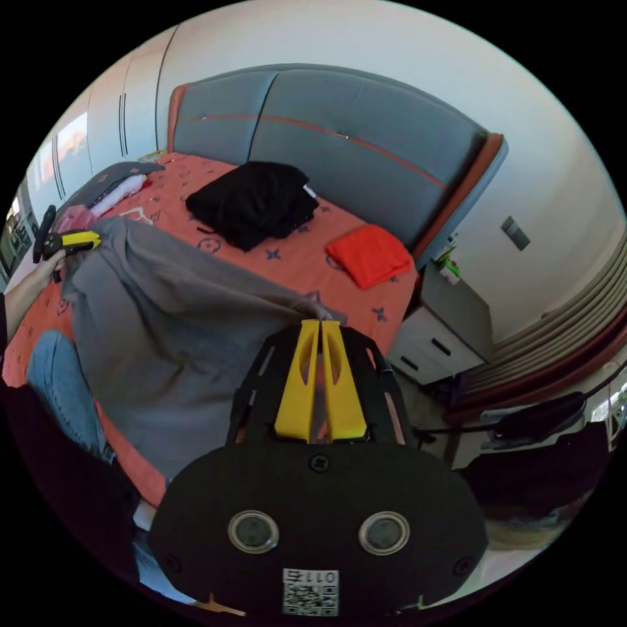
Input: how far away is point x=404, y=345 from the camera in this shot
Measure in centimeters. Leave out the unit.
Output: 91.3
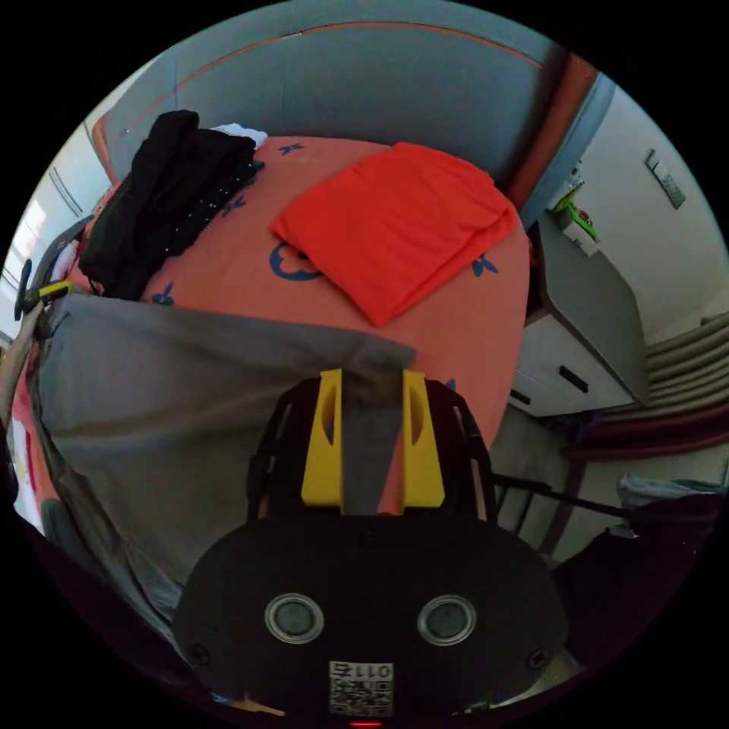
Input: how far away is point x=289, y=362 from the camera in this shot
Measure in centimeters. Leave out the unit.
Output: 17.4
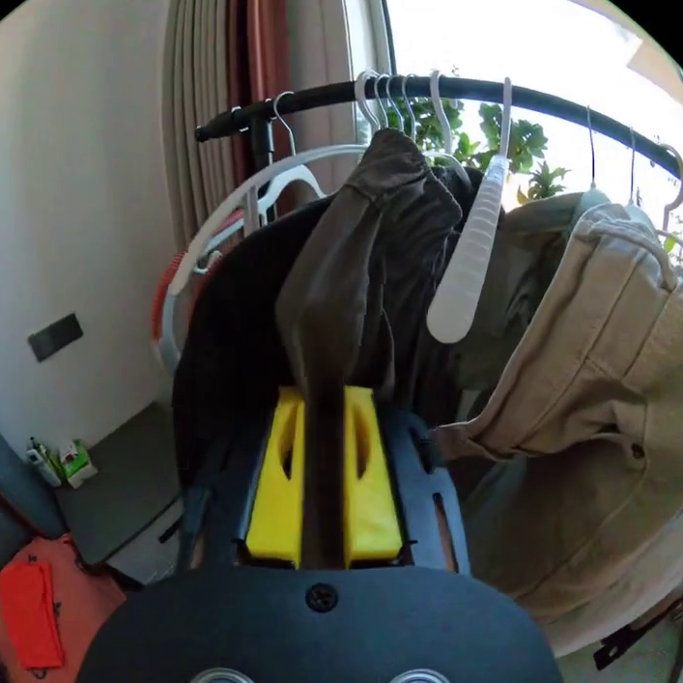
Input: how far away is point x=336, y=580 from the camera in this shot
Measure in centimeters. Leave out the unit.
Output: 4.1
